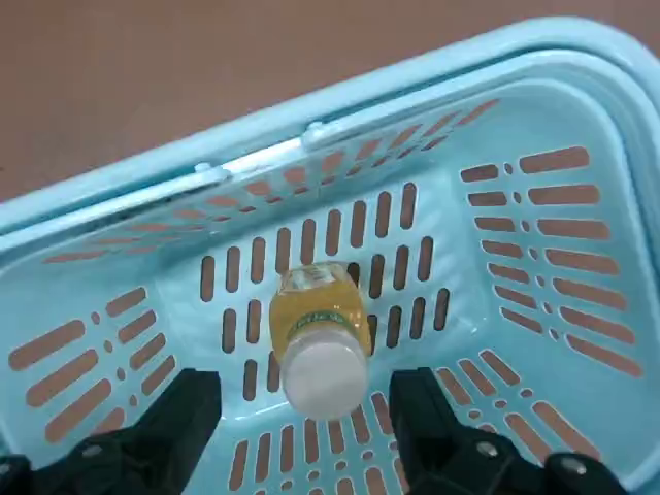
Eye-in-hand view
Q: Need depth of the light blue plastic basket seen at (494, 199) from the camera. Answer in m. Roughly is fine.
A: 0.28m
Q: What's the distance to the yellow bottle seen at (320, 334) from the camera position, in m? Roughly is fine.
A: 0.19m
